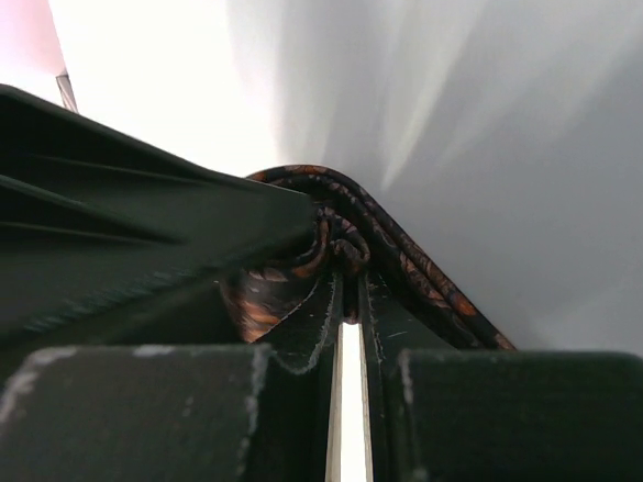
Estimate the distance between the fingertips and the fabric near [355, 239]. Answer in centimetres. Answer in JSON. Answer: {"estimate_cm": 1.6}
